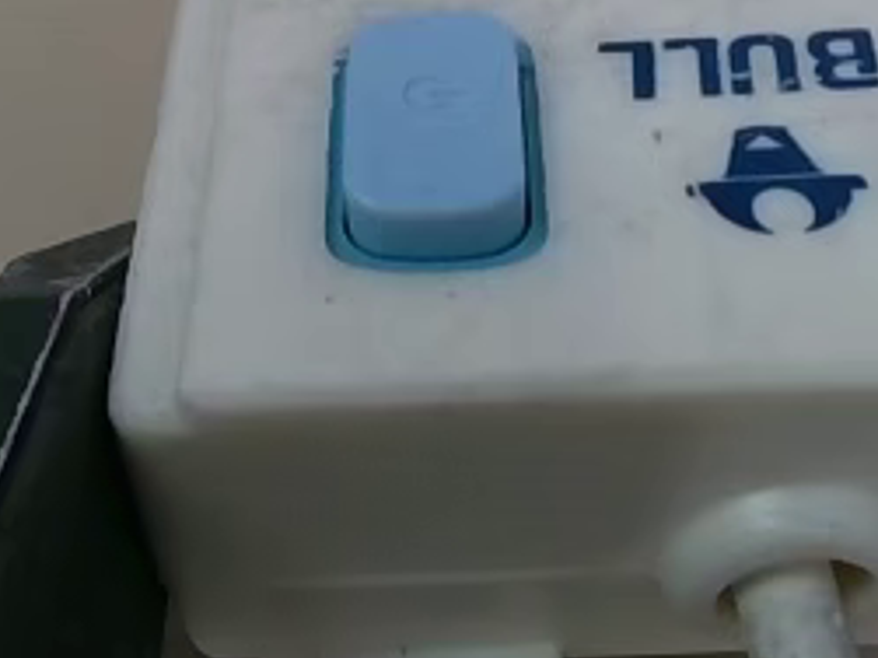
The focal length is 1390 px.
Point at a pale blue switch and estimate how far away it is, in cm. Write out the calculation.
Pixel: (435, 180)
Opposite edges: (337, 138), (522, 138)
Span in the image = 522 - 337 = 185 px
Actual span ≈ 1.0 cm
Distance from the camera = focal length * actual span / span in the image = 1390 * 1.0 / 185 = 7.5 cm
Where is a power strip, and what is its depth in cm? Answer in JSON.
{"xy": [613, 257], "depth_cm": 7.6}
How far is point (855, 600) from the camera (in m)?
0.08
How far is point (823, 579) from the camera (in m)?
0.08
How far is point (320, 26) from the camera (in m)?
0.09
